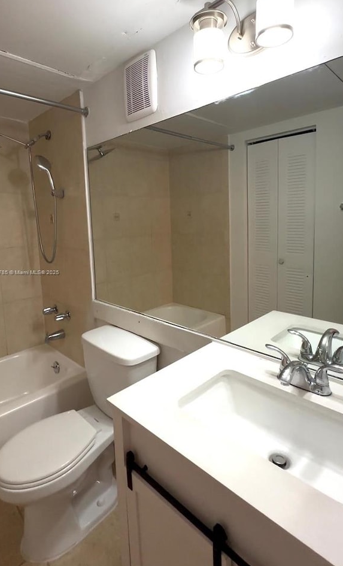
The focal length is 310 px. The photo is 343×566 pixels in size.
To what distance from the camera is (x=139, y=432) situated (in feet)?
2.84

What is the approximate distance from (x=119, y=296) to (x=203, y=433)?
46.3 inches

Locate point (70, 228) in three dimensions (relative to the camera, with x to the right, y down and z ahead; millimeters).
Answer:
(-653, -357, 1982)

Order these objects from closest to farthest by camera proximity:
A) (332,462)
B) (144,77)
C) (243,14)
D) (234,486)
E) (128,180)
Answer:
(234,486)
(332,462)
(243,14)
(144,77)
(128,180)

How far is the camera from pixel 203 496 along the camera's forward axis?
715 millimetres

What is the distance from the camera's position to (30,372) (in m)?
2.38

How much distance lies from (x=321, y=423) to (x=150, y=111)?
4.36 ft

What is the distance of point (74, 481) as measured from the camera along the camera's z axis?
4.42 feet

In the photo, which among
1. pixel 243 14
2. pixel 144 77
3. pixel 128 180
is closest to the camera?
pixel 243 14

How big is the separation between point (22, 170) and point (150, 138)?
1293 mm

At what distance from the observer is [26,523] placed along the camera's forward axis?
1397 mm

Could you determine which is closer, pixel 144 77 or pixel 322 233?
pixel 322 233

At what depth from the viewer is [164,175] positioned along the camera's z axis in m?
1.62

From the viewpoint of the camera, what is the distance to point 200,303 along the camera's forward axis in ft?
4.96

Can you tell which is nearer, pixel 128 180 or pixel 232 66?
pixel 232 66

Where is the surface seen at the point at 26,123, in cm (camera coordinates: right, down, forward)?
(-109, -120, 225)

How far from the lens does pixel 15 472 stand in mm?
1248

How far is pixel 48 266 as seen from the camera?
233 cm

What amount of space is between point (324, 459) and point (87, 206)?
63.9 inches

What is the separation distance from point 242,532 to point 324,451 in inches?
13.0

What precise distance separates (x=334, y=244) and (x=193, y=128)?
2.52ft

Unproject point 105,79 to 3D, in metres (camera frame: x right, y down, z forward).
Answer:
(-0.34, -1.05, 1.55)

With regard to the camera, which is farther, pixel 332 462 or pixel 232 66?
pixel 232 66
